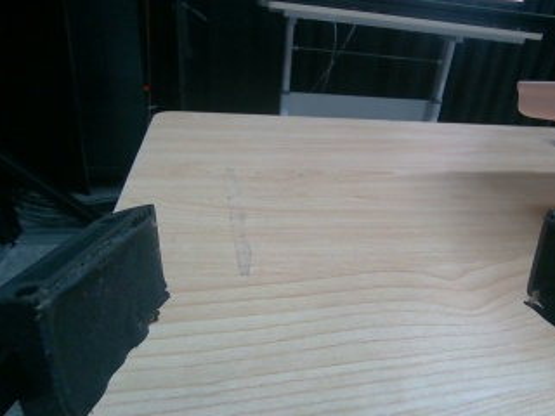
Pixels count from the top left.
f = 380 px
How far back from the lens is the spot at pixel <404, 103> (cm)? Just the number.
118.0
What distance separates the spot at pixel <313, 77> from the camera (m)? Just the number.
1.168
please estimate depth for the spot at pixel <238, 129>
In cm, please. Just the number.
42.0
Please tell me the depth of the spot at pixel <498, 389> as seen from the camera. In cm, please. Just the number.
14.8
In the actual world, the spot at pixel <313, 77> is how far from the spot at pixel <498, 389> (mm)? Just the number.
1129
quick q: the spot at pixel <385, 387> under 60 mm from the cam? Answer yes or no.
No.
